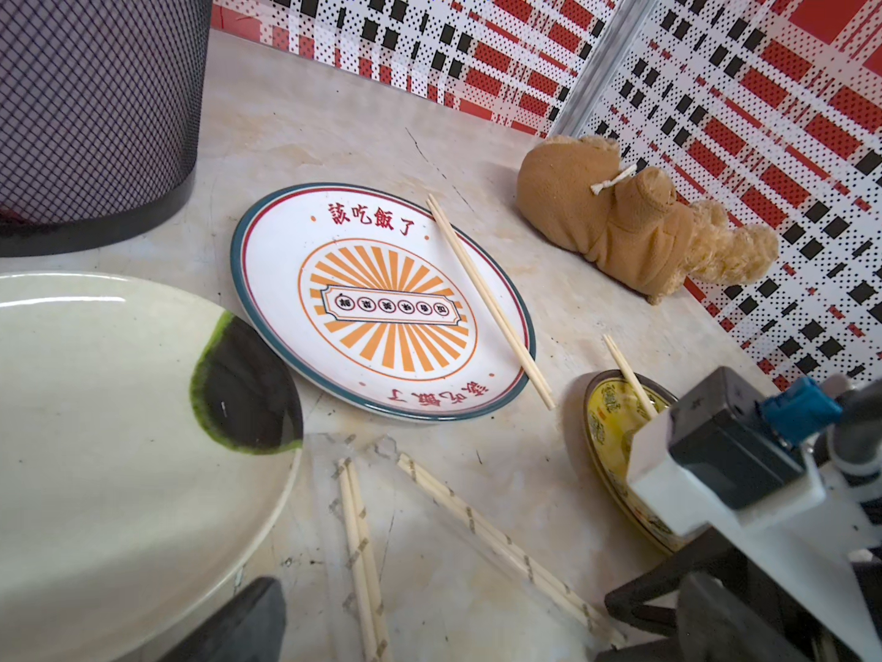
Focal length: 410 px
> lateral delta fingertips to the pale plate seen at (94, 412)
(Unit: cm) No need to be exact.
15 left
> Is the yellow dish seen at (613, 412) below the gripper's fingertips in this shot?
no
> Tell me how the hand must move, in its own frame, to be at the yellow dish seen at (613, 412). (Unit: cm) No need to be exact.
11 right, then 9 down, then 21 forward
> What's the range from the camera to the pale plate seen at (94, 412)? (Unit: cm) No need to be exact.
16
